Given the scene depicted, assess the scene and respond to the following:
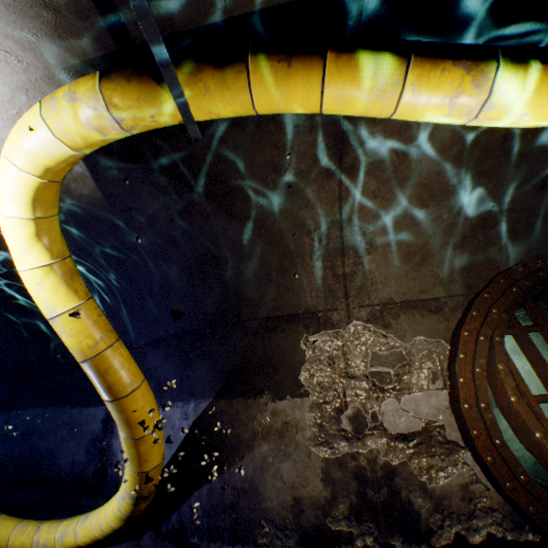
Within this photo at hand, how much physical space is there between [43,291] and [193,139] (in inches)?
74.8

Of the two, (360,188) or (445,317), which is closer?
(360,188)

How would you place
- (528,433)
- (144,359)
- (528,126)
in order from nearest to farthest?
1. (528,126)
2. (528,433)
3. (144,359)

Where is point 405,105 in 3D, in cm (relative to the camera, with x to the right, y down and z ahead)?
(83, -106, 195)

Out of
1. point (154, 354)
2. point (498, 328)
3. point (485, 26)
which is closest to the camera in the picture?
point (485, 26)

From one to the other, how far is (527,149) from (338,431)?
11.7 ft

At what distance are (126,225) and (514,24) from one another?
402 centimetres

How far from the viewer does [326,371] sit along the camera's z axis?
3.53 meters

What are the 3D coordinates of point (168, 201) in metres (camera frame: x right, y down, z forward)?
(-1.19, -0.81, 3.42)

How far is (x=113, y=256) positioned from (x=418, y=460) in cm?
459

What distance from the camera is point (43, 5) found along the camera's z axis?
1.79 m

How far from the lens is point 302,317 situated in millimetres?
3662

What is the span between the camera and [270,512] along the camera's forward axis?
317 centimetres

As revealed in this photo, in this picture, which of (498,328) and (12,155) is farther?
(498,328)

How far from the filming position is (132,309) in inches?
193

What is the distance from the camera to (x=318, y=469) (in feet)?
10.7

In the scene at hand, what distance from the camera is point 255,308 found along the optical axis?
12.1 ft

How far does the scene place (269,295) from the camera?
3.68m

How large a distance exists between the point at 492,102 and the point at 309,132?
1.47m

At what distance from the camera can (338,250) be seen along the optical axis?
3575 millimetres

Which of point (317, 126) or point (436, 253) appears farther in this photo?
point (436, 253)

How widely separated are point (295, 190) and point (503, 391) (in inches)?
112

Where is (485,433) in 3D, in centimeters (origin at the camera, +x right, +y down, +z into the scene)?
(213, 162, 302)
